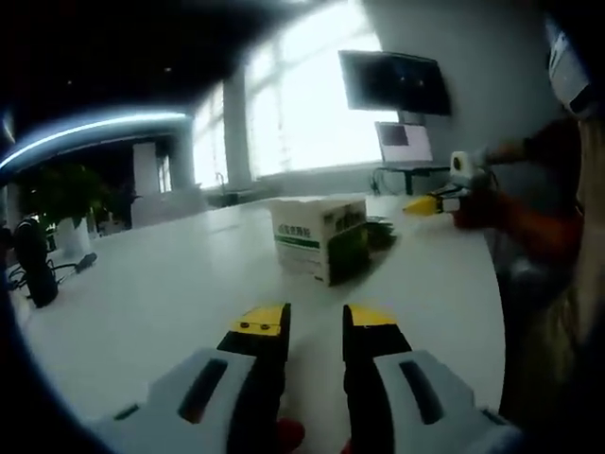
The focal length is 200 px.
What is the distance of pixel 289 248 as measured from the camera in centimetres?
22.4

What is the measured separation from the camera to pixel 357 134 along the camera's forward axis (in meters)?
1.53

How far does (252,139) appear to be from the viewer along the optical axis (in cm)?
223.3

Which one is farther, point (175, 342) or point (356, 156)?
point (356, 156)

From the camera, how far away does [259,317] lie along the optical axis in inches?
3.85

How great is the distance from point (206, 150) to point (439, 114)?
138.97 inches

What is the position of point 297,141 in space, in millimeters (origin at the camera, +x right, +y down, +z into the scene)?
(-134, -859, 1891)

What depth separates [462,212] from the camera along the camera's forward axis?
279 mm

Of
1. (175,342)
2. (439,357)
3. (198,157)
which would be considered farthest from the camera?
(198,157)

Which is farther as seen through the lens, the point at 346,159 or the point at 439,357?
the point at 346,159

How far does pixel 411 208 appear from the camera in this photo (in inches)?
11.67

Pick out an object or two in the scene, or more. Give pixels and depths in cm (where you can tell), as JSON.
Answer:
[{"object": "white table", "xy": [170, 284]}, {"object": "laptop", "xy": [406, 142], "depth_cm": 93.5}]

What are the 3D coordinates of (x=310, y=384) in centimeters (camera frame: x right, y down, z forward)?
(0.0, 9.6, 9.5)

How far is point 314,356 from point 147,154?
4907 mm

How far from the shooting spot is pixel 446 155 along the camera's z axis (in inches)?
38.34

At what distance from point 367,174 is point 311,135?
681 millimetres

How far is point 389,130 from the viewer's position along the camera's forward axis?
907 mm

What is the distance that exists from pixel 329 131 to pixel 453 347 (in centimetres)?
183.9
